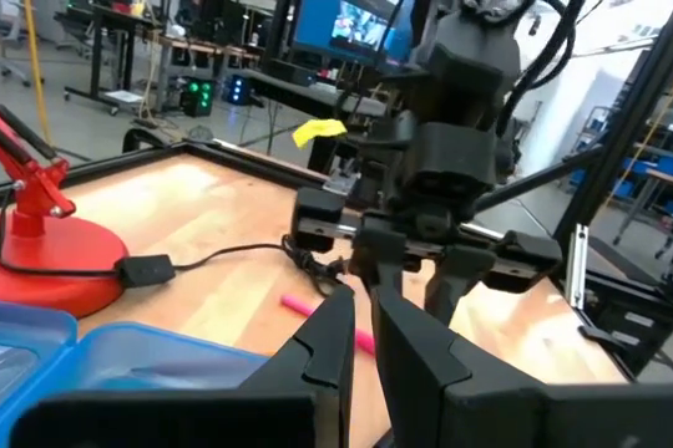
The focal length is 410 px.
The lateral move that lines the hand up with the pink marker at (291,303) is 4.2 centimeters left.
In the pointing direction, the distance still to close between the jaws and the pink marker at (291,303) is 27.3 centimeters.
